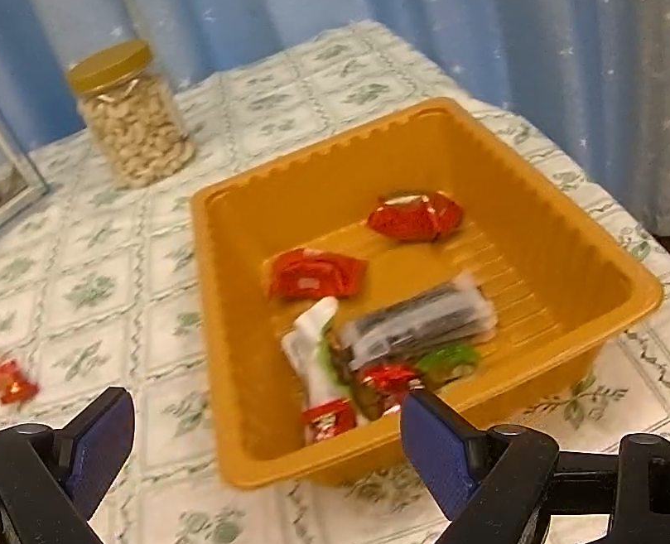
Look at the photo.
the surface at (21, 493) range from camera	0.07 metres
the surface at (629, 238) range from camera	0.38 metres
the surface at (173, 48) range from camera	0.85 metres
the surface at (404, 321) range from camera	0.35 metres
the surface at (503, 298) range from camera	0.38 metres
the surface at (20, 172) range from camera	0.66 metres
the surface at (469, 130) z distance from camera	0.42 metres
